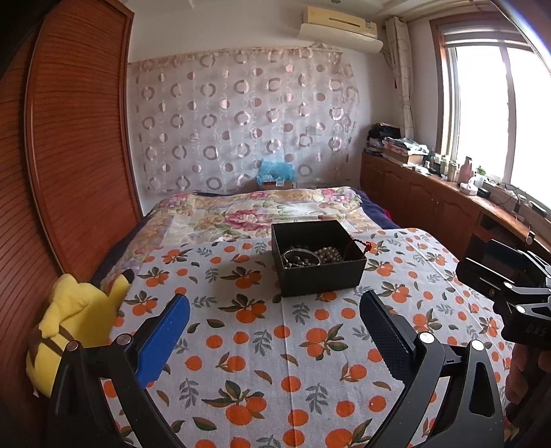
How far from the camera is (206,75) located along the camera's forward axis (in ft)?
4.984

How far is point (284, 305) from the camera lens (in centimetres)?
29.5

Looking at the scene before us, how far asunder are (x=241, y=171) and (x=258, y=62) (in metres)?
1.148

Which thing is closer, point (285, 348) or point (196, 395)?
point (196, 395)

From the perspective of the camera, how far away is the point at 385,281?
328mm

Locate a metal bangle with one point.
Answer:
(300, 257)

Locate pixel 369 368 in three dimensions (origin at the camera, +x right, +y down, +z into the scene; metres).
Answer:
(0.113, 0.161, 0.198)

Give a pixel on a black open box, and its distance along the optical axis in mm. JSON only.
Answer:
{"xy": [319, 256], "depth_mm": 358}

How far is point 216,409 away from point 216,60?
2305 mm

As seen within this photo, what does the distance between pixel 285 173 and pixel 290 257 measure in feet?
5.950

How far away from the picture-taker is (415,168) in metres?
1.422

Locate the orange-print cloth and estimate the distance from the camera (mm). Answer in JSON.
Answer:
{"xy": [261, 344], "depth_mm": 238}

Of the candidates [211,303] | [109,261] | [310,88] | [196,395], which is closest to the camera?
[196,395]

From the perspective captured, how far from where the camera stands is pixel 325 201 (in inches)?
55.21

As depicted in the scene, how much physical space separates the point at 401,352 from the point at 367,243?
0.395 metres

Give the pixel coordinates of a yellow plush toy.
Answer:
(73, 320)

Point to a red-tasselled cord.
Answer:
(366, 245)

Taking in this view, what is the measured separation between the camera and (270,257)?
1.289ft

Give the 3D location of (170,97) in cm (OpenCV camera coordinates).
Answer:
(-101.2, -133.0, 155.8)

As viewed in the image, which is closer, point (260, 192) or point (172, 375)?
point (172, 375)

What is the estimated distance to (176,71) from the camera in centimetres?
143.1

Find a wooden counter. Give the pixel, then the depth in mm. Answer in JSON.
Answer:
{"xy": [447, 193], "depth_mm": 1080}

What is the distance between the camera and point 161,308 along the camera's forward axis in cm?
27.6
